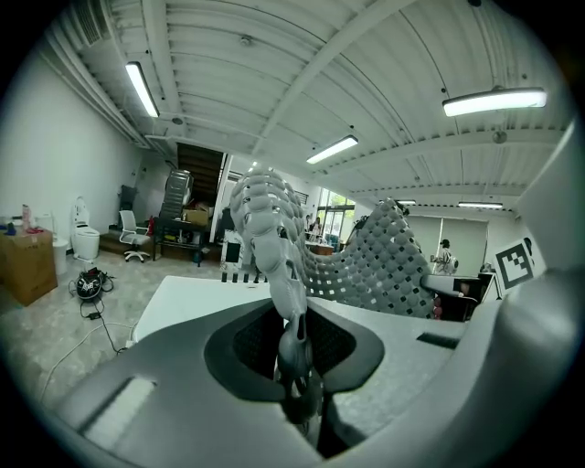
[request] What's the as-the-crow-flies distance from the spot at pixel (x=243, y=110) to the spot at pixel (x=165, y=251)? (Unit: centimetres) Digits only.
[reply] 317
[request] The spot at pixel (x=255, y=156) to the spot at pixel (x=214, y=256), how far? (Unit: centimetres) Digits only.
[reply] 263
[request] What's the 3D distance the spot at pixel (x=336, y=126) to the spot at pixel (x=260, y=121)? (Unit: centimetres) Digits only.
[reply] 129
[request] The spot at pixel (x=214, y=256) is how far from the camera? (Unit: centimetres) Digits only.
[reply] 295
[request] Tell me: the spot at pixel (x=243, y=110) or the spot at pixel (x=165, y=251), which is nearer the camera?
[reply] spot at pixel (x=243, y=110)
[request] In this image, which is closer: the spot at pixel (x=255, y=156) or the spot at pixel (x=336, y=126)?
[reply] spot at pixel (x=336, y=126)
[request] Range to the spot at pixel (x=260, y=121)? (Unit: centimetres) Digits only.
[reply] 198
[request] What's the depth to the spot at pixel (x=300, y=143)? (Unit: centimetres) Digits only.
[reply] 252
